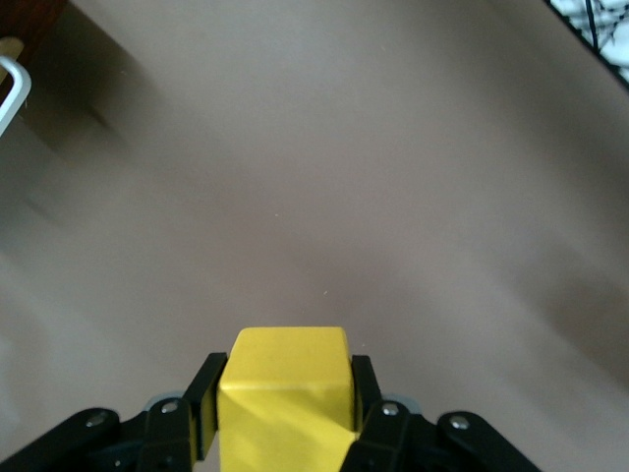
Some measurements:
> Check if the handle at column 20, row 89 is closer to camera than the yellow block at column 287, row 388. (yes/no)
no
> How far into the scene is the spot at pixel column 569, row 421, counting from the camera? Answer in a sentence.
The depth is 55.8 cm.
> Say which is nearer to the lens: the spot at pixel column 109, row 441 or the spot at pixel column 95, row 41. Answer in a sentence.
The spot at pixel column 109, row 441 is closer to the camera.
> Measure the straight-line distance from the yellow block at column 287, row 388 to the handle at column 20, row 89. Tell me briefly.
About 42.8 cm.
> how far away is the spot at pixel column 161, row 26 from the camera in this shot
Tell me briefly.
Roughly 49.0 cm.
